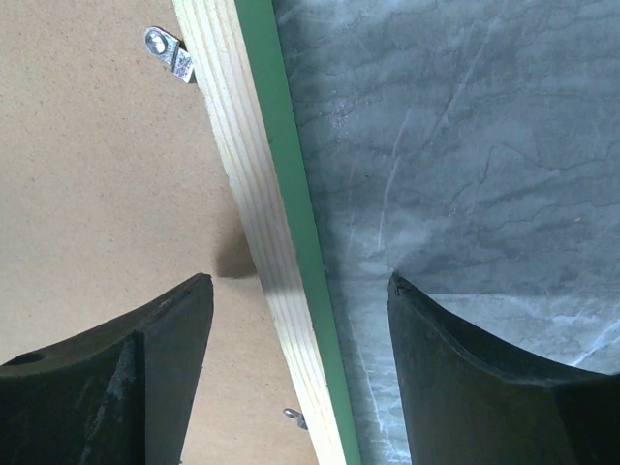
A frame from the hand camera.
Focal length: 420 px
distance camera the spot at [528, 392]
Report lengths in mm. Estimated at 51 millimeters.
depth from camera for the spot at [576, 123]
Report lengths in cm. Roughly 10.2 centimeters from the viewpoint.
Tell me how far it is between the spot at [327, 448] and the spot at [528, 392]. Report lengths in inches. I get 6.4 inches.
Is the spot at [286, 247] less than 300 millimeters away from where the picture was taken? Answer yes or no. Yes.
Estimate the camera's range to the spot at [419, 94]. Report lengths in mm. I'd say 108 millimeters.
